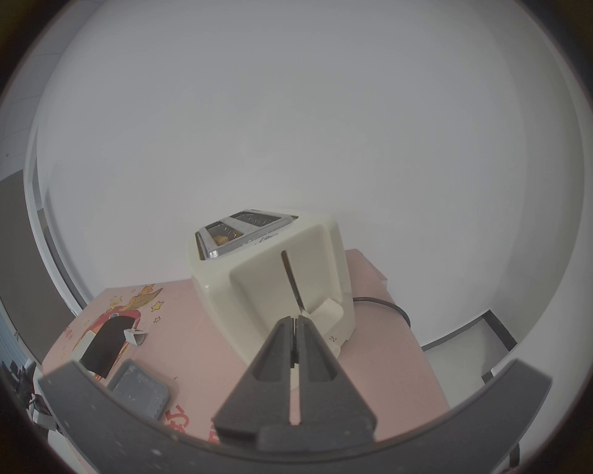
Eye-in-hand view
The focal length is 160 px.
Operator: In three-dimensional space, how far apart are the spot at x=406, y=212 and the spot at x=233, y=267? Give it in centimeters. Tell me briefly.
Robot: approx 39.5cm
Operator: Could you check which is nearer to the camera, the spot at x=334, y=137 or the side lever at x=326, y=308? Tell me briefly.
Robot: The side lever at x=326, y=308.
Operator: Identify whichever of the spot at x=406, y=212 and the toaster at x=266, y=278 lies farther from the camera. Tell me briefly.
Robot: The spot at x=406, y=212 is deeper.
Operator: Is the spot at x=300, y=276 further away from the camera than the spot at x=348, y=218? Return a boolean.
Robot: False
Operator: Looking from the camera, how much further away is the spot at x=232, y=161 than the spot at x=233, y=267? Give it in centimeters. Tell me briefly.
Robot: Around 20.2cm deeper.
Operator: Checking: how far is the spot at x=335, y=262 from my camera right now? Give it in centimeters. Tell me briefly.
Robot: Maybe 13.3cm.
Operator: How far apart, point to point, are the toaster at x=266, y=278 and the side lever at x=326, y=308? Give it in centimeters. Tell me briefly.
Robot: Just about 6.5cm.
